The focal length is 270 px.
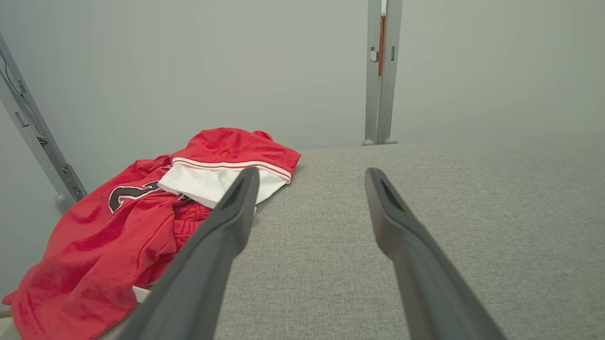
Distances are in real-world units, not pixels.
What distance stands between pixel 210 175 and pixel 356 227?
0.180 m

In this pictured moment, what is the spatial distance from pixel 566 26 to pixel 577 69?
5.23 inches

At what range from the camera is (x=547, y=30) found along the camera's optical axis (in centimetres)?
62.7

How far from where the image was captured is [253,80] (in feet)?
2.308

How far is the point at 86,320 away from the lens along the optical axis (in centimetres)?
22.6

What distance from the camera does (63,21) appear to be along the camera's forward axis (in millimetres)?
623

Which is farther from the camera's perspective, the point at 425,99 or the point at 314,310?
the point at 425,99

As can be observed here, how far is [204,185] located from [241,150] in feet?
0.334

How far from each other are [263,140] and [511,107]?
0.744 metres

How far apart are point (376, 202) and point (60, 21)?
2.987 ft

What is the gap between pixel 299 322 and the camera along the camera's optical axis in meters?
0.220

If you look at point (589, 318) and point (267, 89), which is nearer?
point (589, 318)

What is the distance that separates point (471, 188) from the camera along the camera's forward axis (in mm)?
336

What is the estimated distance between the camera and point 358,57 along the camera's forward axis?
0.673 meters

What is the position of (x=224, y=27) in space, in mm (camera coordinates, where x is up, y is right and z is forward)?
(353, -193, 638)

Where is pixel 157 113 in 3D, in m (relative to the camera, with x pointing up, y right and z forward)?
(0.162, -0.415, 0.748)

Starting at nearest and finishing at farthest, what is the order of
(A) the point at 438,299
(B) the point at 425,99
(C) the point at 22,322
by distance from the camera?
1. (A) the point at 438,299
2. (C) the point at 22,322
3. (B) the point at 425,99

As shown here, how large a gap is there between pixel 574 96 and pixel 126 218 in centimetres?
108.8

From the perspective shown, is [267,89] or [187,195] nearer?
[187,195]

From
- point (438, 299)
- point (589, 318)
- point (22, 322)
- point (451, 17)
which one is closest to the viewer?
point (438, 299)

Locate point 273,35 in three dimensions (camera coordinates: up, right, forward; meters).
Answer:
(0.336, -0.074, 0.648)

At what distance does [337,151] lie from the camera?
1.554ft

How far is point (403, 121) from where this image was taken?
764mm
